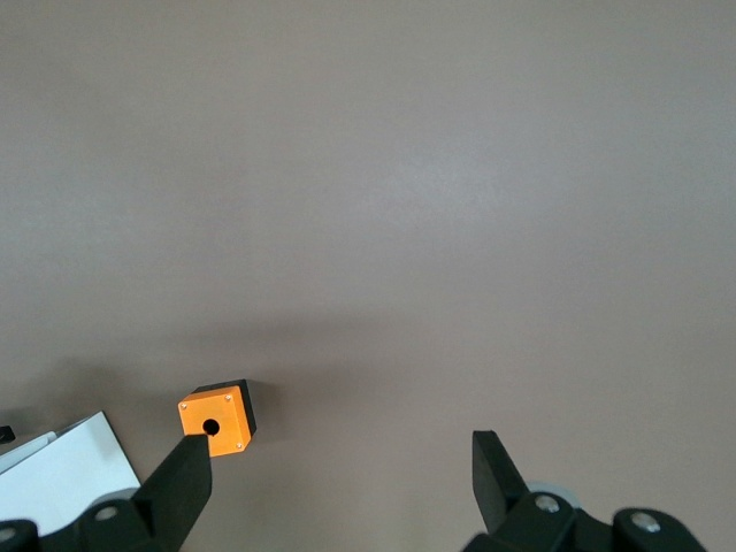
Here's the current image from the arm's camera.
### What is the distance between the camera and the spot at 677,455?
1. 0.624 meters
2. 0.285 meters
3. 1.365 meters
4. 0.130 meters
1.

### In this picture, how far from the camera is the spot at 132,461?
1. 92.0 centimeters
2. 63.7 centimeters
2.

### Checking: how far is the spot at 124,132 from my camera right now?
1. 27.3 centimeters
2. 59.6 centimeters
2.

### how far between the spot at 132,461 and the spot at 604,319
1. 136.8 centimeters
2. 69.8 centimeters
2.

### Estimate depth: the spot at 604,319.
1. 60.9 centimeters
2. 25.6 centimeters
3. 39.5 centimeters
1.

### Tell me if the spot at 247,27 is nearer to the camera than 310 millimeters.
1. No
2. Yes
1.

